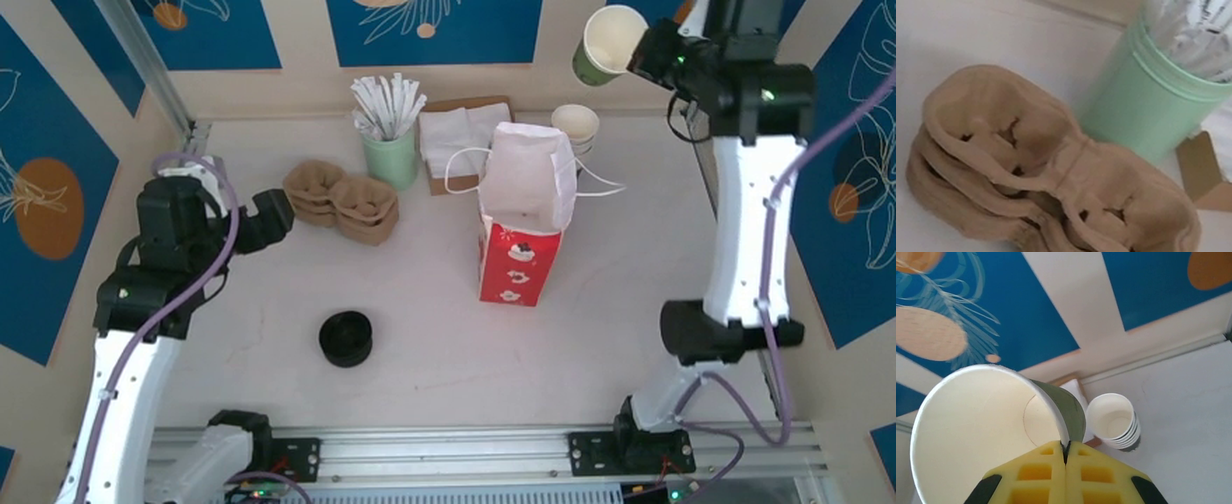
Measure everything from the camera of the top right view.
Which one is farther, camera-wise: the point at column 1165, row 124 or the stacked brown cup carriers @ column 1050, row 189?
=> the point at column 1165, row 124
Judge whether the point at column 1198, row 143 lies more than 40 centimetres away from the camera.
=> yes
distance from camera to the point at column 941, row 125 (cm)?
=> 35.9 centimetres
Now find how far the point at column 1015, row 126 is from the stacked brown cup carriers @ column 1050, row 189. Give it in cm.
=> 7.8 centimetres
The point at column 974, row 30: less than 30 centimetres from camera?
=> no
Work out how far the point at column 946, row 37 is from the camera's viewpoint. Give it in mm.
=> 541 millimetres
